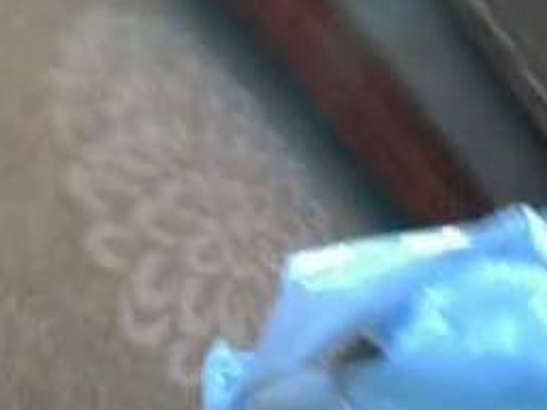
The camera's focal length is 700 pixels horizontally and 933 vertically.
Need depth of the spot at (x=33, y=39) from the camera.
=> The depth is 0.593 m.
Need depth of the spot at (x=347, y=129) from the camera.
=> The depth is 0.839 m.
Need depth of the spot at (x=362, y=308) from the camera.
=> The depth is 0.257 m.
Need depth of the spot at (x=86, y=161) from the camera.
=> The depth is 0.568 m.
Need depth of the spot at (x=424, y=174) from the camera.
=> The depth is 0.865 m.
Need depth of the spot at (x=45, y=244) from the camera.
=> The depth is 0.489 m.
what is distance of the spot at (x=189, y=191) to the camera
=> Approximately 0.672 m.
What is the distance between the spot at (x=33, y=39) and the spot at (x=45, y=244), measured point to point?
=> 0.172 m or so.
